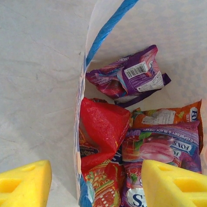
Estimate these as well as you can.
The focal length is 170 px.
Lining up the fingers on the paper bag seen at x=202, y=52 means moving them 0.16 meters right and 0.03 meters up.
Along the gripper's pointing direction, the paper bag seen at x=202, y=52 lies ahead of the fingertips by 0.19 meters.
